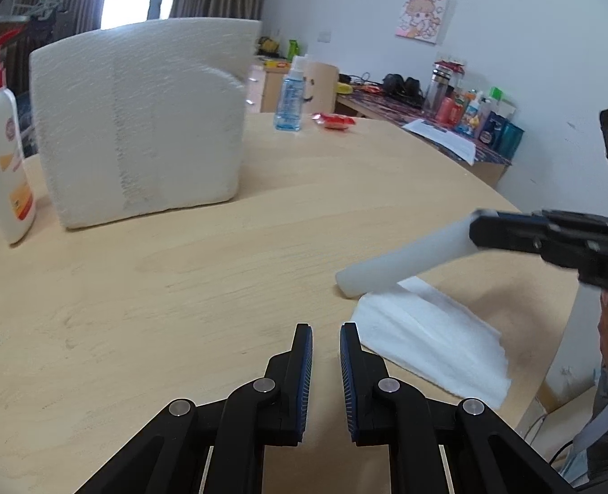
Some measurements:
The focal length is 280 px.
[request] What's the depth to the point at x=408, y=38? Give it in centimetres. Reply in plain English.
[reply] Around 110.3 cm.
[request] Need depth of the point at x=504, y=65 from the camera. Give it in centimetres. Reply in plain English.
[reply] 73.7 cm or so.
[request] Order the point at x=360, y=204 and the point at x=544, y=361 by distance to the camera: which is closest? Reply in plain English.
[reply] The point at x=544, y=361, it seems.
